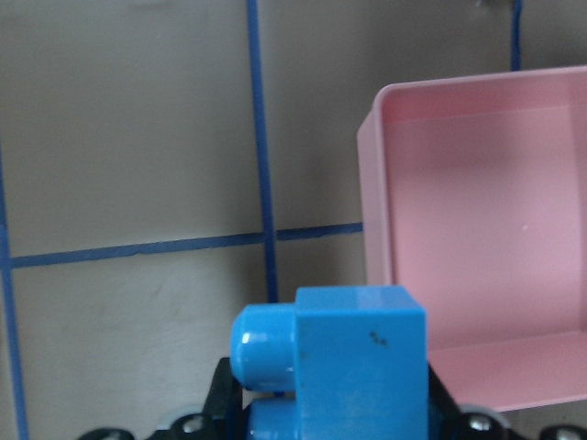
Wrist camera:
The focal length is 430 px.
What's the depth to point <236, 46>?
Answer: approximately 385 millimetres
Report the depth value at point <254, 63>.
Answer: approximately 387 millimetres
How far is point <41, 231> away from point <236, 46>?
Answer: approximately 247 millimetres
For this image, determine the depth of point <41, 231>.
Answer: approximately 397 millimetres
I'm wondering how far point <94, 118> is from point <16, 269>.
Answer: approximately 160 millimetres
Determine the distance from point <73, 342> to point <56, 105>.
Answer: approximately 222 millimetres
